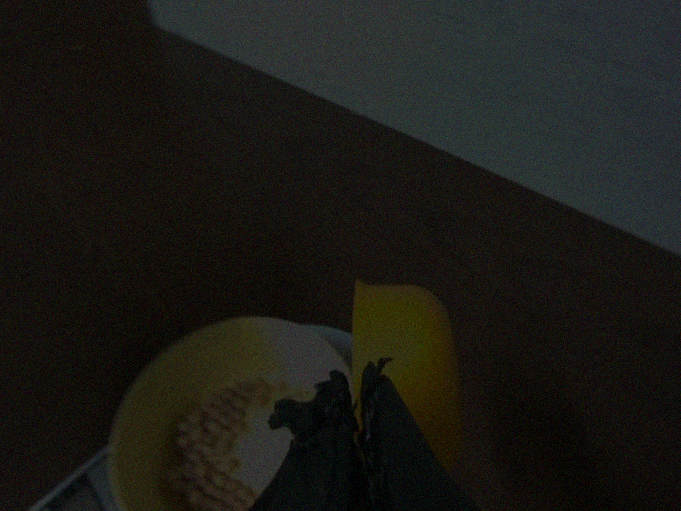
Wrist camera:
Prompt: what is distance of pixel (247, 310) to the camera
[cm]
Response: 37.5

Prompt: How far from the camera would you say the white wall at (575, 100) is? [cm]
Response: 38.7

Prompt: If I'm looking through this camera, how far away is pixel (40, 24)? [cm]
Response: 74.2

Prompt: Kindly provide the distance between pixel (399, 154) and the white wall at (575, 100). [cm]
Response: 19.1

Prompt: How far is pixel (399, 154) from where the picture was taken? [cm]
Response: 52.3

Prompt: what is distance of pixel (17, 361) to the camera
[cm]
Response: 35.2

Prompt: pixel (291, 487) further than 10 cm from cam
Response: no

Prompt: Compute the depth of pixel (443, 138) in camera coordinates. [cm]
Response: 51.1

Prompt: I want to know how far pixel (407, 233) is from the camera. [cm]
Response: 42.8

